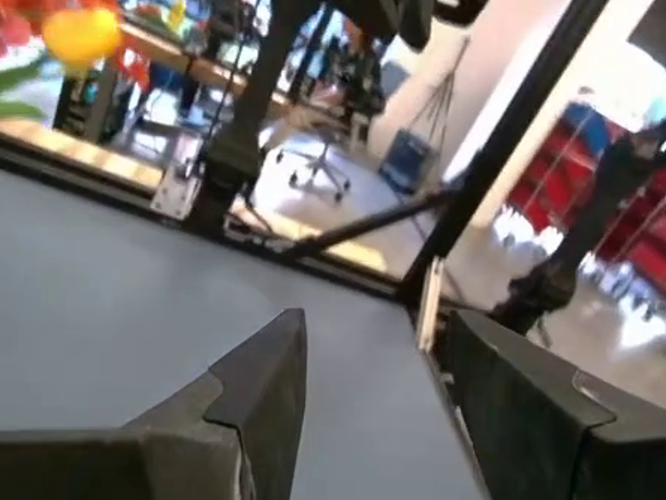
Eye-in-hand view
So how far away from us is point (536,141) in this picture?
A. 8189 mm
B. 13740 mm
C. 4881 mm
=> C. 4881 mm
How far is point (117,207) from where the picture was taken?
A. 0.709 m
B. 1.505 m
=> A. 0.709 m
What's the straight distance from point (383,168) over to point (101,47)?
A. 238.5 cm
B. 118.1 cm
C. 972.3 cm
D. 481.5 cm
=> D. 481.5 cm
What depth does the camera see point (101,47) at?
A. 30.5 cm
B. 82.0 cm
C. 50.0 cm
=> A. 30.5 cm
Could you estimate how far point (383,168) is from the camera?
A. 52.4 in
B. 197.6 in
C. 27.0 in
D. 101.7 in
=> B. 197.6 in
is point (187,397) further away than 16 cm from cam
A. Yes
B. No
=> B. No
